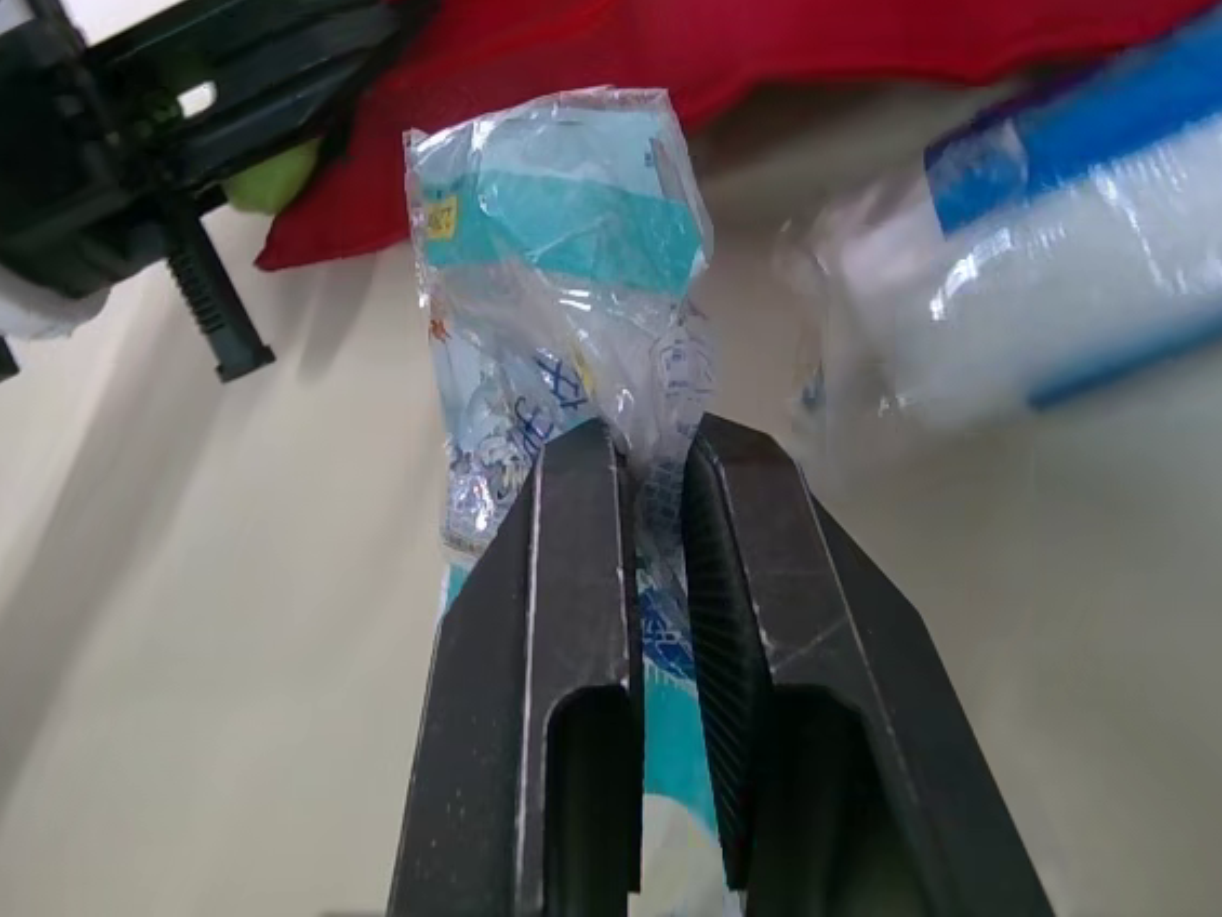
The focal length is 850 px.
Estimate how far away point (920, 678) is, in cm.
6.1
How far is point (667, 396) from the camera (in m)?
0.09
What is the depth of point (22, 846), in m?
0.23
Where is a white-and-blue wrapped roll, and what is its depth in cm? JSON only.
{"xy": [1058, 277], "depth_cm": 9.7}
